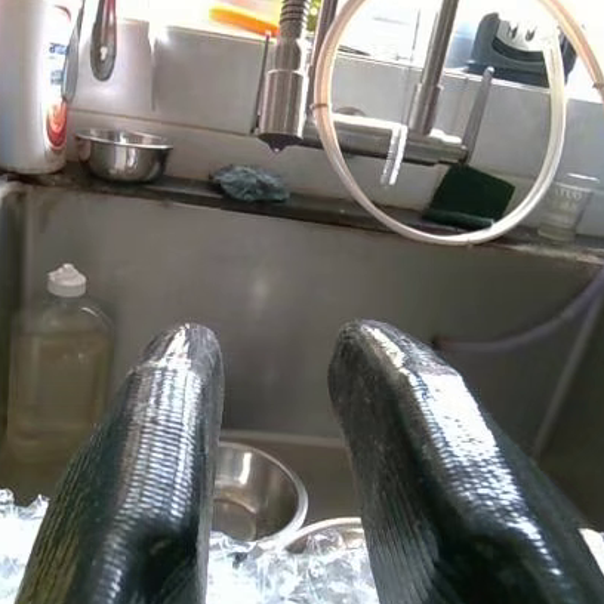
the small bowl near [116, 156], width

73 mm.

